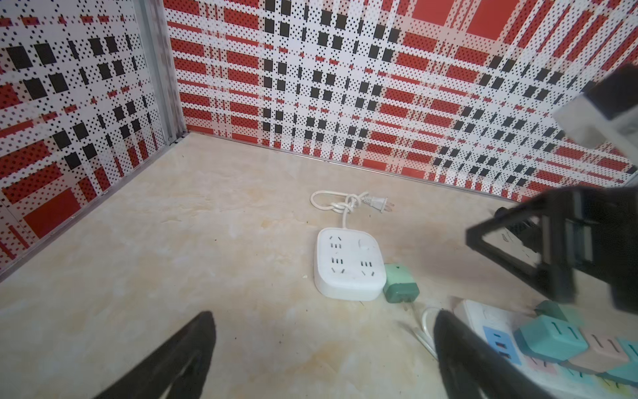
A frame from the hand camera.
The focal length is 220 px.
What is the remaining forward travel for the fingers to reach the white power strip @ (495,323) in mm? Still 125 mm.
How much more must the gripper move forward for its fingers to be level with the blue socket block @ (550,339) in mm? Something like 86 mm.
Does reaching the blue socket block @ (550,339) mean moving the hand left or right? Easy: right.
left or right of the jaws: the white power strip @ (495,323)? right
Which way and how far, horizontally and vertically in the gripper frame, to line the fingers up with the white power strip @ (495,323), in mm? It's 223 mm right and 177 mm down.
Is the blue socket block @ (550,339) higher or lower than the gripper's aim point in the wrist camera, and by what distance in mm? Around 148 mm down, I think.
